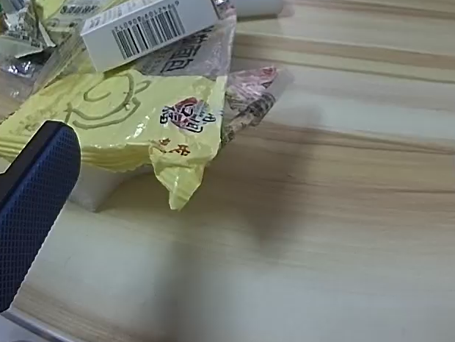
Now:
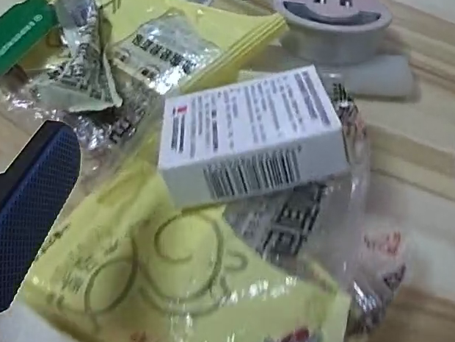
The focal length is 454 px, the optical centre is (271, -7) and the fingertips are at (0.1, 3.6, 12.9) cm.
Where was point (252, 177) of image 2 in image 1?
[148, 32]
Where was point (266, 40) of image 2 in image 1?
out of view
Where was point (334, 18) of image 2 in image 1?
out of view
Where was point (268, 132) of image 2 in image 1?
[155, 1]
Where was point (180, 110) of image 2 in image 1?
[96, 17]
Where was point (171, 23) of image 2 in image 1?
out of view
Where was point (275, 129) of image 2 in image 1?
out of view
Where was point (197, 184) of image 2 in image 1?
[109, 42]
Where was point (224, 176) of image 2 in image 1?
[128, 34]
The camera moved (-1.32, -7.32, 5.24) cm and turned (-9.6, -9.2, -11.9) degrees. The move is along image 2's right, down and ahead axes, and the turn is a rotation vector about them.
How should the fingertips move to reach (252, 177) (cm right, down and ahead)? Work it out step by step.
Same point in image 1: (148, 32)
Lens distortion: noticeable, but triangulation still works here
Without the rotation = (148, 32) rotated by (9.6, 9.2, 11.9) degrees = (226, -62)
Parallax in y = -62 − 177 = -239 px
Pixels from centre = -62 − (-7) = -55 px
Depth = (focal length × move down − pixels from centre × move ahead) / parallax = (454 × (-7.32) − (-55) × 5.24) / (-239) = (-3323.28 − (-288.2)) / (-239) = -3035.08 / (-239) = 12.7 cm
Right of the camera ≈ -0.6 cm
Down from the camera ≈ 5.5 cm
Offset = (right, down, depth) − fingertips = (-0.6, 5.5, 12.7) − (0.1, 3.6, 12.9) = (-0.7, 1.9, -0.2) cm
If I closed now, would that point be between the fingertips? maybe
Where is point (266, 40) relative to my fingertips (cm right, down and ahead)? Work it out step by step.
Same point in image 1: out of view, so can't triangulate
Depth ≈ 18.0 cm
Right of the camera = (x − centre x) × depth / focal length = (266 − 271) × 18.0 / 454 = -0.2 cm
Down from the camera = (y − centre y) × depth / focal length = (40 − (-7)) × 18.0 / 454 = 1.9 cm
Offset = (right, down, depth) − fingertips = (-0.2, 1.9, 18.0) − (0.1, 3.6, 12.9) = (-0.3, -1.7, 5.1) cm
If I closed now, would that point be between the fingertips? no
